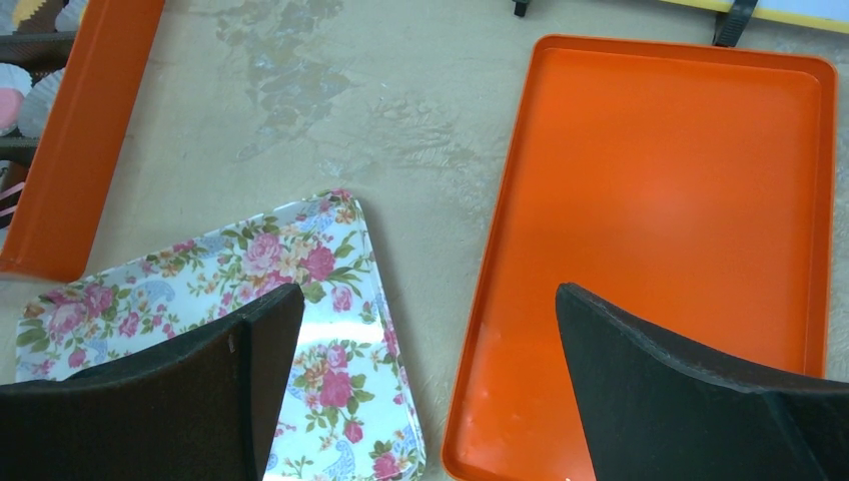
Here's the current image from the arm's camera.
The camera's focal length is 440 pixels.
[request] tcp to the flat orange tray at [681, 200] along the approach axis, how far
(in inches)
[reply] Something like 4.9 in.
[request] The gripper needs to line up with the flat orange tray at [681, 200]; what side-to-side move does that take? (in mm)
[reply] 170 mm to the right or so.
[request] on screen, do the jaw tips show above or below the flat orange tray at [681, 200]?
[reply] In the image, the jaw tips are below the flat orange tray at [681, 200].
